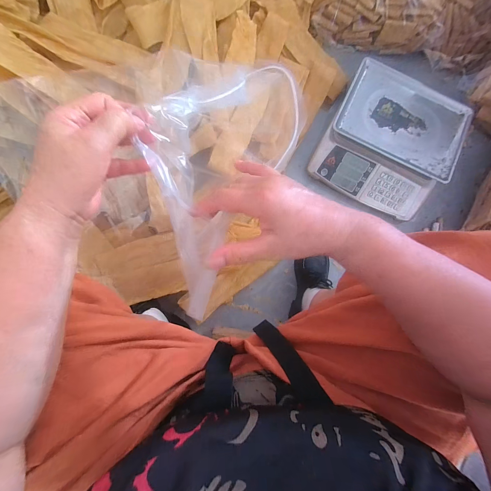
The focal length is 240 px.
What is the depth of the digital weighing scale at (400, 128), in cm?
68.6
